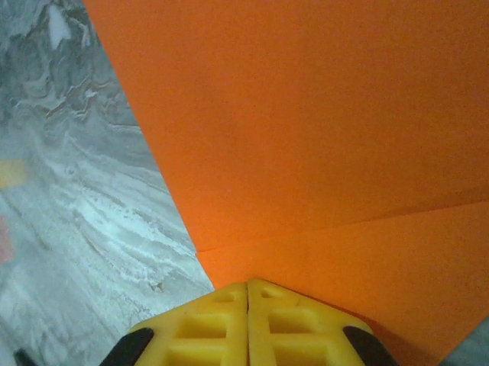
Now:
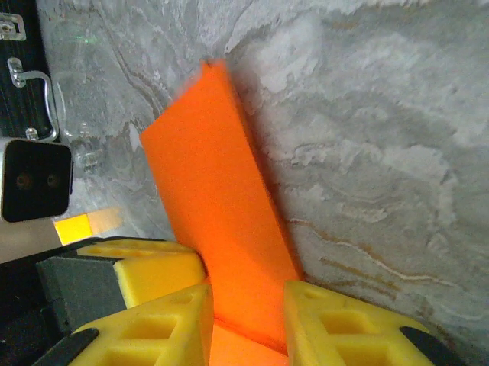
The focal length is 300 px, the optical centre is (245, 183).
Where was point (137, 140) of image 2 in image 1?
[61, 30]
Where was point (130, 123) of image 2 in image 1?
[50, 6]
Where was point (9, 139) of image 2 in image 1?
out of view
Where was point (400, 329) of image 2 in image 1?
on the gripper
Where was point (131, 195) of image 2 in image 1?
[45, 118]
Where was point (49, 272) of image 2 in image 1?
out of view
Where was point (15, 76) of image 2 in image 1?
out of view
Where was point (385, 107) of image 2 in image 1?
out of view
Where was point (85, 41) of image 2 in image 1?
out of view
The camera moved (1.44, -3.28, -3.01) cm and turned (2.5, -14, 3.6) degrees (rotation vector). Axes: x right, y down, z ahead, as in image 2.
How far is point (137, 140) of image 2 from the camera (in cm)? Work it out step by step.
In image 1: (61, 30)
Lens distortion: small
Without the rotation = (61, 30) rotated by (-2.5, 14, -3.6) degrees = (145, 70)
Disparity in y = 70 - 140 = -70 px
Pixels from centre = 70 - 183 = -113 px
Depth = (focal length · move down - pixels from centre · move ahead) / disparity = (300 · (-3.28) - (-113) · (-3.01)) / (-70) = (-984 - 340.13) / (-70) = -1324.13 / (-70) = 18.9 cm
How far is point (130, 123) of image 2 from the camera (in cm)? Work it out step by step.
In image 1: (50, 6)
Lens distortion: small
Without the rotation = (50, 6) rotated by (-2.5, 14, -3.6) degrees = (136, 51)
Disparity in y = 51 - 123 = -72 px
Pixels from centre = 51 - 183 = -132 px
Depth = (focal length · move down - pixels from centre · move ahead) / disparity = (300 · (-3.28) - (-132) · (-3.01)) / (-72) = (-984 - 397.32) / (-72) = -1381.32 / (-72) = 19.2 cm
